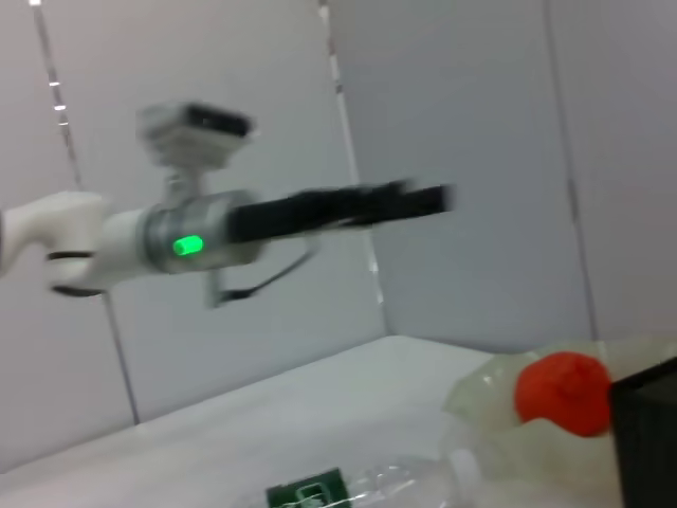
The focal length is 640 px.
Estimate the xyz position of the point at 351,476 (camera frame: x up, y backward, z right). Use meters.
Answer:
(-0.154, -0.449, 0.004)

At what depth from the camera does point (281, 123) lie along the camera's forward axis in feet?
3.174

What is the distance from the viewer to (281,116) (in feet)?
3.173

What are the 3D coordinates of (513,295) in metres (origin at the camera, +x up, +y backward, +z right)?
(-0.049, -0.786, 0.205)

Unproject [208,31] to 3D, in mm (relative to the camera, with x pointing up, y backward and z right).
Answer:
(318, -913, -193)

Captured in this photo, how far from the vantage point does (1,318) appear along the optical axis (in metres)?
0.818

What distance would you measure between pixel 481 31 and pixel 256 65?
0.361 meters

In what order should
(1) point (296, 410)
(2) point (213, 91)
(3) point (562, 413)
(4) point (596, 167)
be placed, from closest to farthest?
(3) point (562, 413) → (4) point (596, 167) → (1) point (296, 410) → (2) point (213, 91)

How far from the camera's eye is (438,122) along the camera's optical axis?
32.64 inches

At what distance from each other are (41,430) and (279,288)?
369 millimetres

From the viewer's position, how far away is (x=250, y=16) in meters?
0.942

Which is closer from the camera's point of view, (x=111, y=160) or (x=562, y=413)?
(x=562, y=413)

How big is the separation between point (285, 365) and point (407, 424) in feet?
1.160

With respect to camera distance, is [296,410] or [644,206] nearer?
[644,206]

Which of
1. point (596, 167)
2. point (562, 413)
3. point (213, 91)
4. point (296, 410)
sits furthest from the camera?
point (213, 91)

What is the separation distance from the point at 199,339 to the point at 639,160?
24.50 inches

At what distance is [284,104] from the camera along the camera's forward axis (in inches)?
38.13

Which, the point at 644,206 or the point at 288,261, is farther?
the point at 288,261

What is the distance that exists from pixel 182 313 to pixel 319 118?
36.4 cm

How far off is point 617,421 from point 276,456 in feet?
1.270

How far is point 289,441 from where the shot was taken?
0.686 m

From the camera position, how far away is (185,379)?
922 mm

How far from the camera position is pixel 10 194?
808mm
